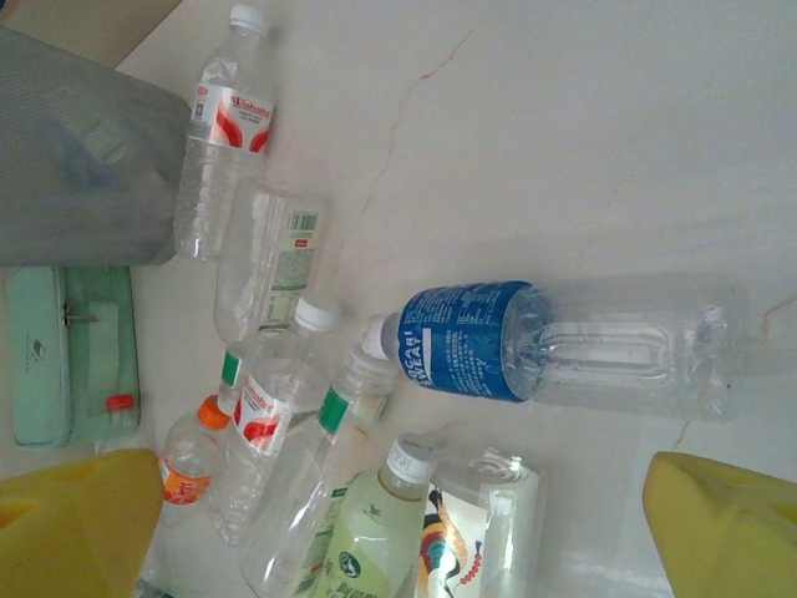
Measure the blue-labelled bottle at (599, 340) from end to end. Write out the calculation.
Physical size ≈ 20.1 cm
Edges: (367, 329), (736, 348)
Size in the image = √((736 − 367)² + (348 − 329)²) = 369 px
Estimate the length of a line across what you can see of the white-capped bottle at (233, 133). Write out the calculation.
Physical size ≈ 6.4 cm
Edges: (191, 127), (266, 139)
Size in the image = √((266 − 191)² + (139 − 127)²) = 76 px
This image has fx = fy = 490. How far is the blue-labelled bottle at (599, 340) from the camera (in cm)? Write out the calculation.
Distance = focal length × physical size / size in the image = 490 × 20.1 / 369 = 26.7 cm
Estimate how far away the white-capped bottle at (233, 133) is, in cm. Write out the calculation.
Distance = focal length × physical size / size in the image = 490 × 6.4 / 76 = 41.3 cm
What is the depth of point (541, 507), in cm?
27.9
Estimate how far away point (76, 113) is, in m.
0.439
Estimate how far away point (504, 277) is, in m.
0.307
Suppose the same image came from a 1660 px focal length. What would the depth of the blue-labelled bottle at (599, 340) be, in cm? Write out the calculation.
Distance = focal length × physical size / size in the image = 1660 × 20.1 / 369 = 90.4 cm
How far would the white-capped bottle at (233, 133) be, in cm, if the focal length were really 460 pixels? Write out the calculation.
Distance = focal length × physical size / size in the image = 460 × 6.4 / 76 = 38.7 cm
